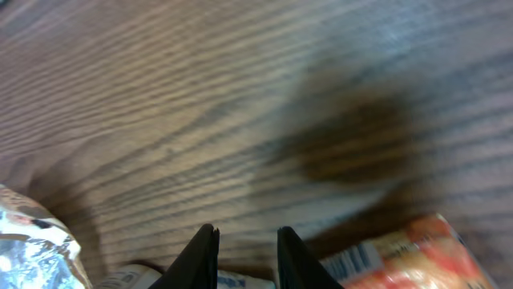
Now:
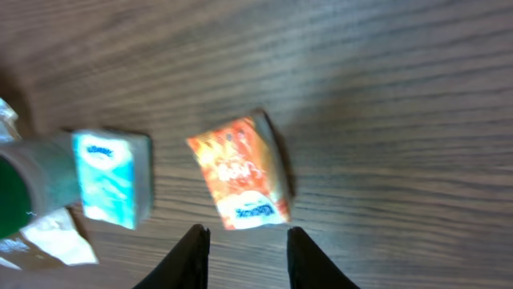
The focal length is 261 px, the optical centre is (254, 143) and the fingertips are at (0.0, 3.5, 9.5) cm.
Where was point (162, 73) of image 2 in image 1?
[290, 184]
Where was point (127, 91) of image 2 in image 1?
[235, 211]
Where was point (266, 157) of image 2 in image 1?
out of view
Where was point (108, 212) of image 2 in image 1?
out of view
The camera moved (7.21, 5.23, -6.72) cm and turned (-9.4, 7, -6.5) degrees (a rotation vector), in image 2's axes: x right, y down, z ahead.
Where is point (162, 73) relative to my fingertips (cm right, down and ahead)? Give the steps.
In image 1: (290, 184)
Lens distortion: small
Without the rotation = (290, 184) rotated by (9.4, -7, 6.5) degrees = (255, 143)
Shift in x = 255 − 162 = 93 px
Pixels from centre = 255 − 254 = 1 px
Depth = (focal length × move right − pixels from centre × move ahead) ÷ shift = (261 × 7.21 − 1 × (-6.72)) ÷ 93 = (1881.81 − (-6.72)) ÷ 93 = 1888.53 ÷ 93 = 20.3 cm
Right of the camera = (x − centre x) × depth ÷ focal length = (162 − 254) × 20.3 ÷ 261 = -7.2 cm
Down from the camera = (y − centre y) × depth ÷ focal length = (73 − 143) × 20.3 ÷ 261 = -5.4 cm
From the fingertips = (right, down, depth) − fingertips = (-7.2, -5.4, 20.3) − (0.0, 3.5, 9.5) = (-7.2, -8.9, 10.8) cm
Between the fingers? no
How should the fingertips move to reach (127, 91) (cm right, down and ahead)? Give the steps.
In image 1: (235, 211)
Lens distortion: small
Without the rotation = (235, 211) rotated by (9.4, -7, 6.5) degrees = (198, 163)
Shift in y = 163 − 91 = 72 px
Pixels from centre = 163 − 143 = 20 px
Depth = (focal length × move down − pixels from centre × move ahead) ÷ shift = (261 × 5.23 − 20 × (-6.72)) ÷ 72 = (1365.03 − (-134.4)) ÷ 72 = 1499.43 ÷ 72 = 20.8 cm
Right of the camera = (x − centre x) × depth ÷ focal length = (127 − 254) × 20.8 ÷ 261 = -10.1 cm
Down from the camera = (y − centre y) × depth ÷ focal length = (91 − 143) × 20.8 ÷ 261 = -4.1 cm
From the fingertips = (right, down, depth) − fingertips = (-10.1, -4.1, 20.8) − (0.0, 3.5, 9.5) = (-10.1, -7.6, 11.3) cm
Between the fingers? no
